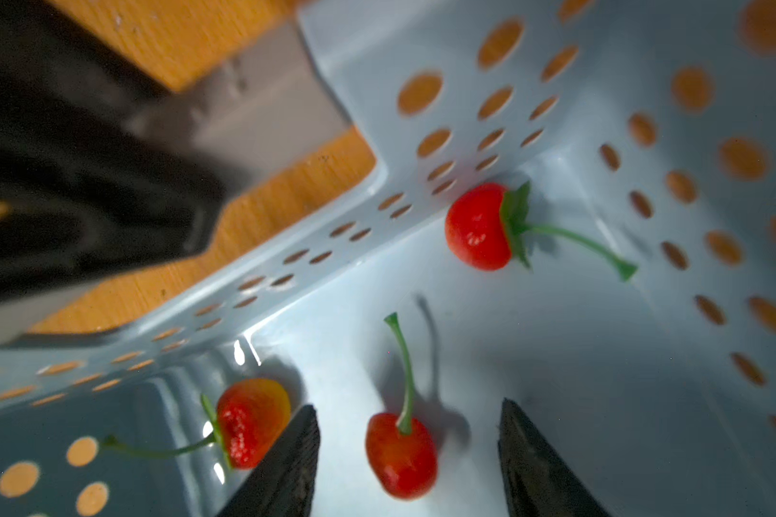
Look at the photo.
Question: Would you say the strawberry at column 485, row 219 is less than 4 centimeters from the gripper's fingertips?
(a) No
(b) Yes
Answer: (a) No

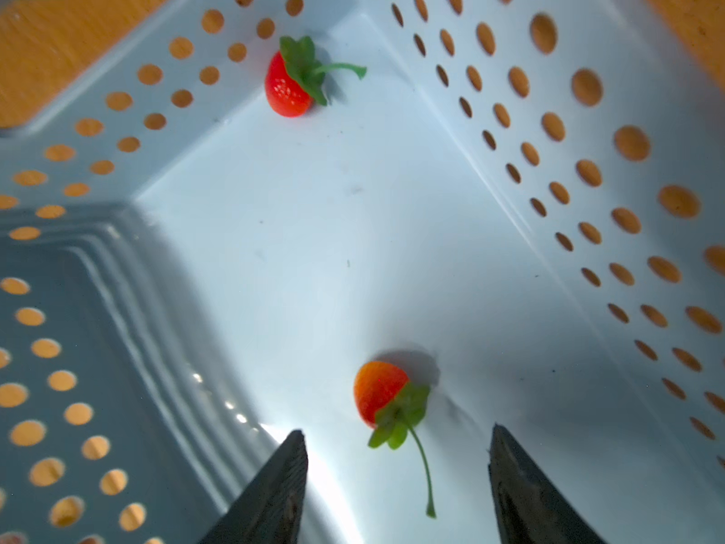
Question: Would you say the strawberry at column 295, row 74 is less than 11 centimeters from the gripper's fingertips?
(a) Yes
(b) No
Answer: (b) No

